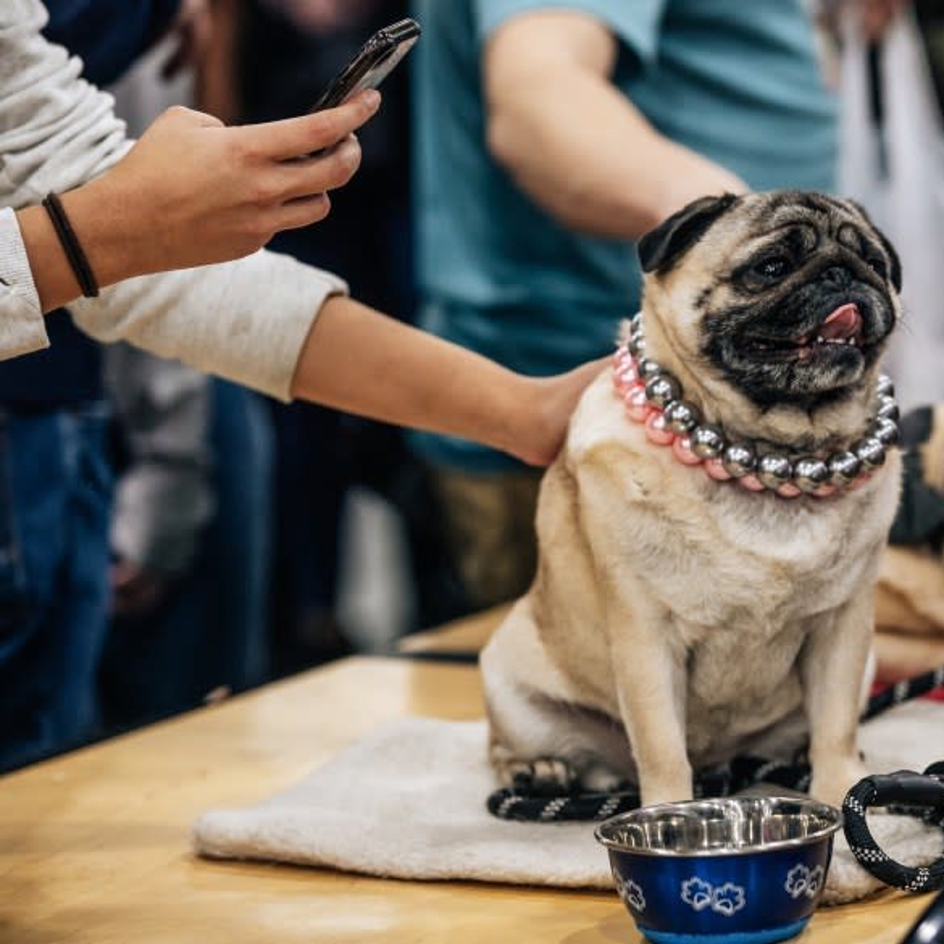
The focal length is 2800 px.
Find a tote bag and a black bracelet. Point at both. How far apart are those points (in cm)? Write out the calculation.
Tote bag: pixel (931, 225), depth ≈ 350.6 cm
Black bracelet: pixel (71, 246), depth ≈ 168.4 cm
Gap across the image ≈ 68.5 cm
Depth gap = 350.6 - 168.4 = 182.2 cm
Distance = √(gap across the image² + depth gap²) = √(68.5² + 182.2²) = 194.7 cm
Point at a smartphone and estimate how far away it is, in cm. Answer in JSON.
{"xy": [371, 63], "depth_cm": 171.8}
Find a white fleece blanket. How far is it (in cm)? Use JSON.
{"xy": [459, 831], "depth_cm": 185.6}
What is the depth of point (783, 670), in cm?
187.1
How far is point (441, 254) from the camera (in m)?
2.627
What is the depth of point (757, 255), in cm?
179.6
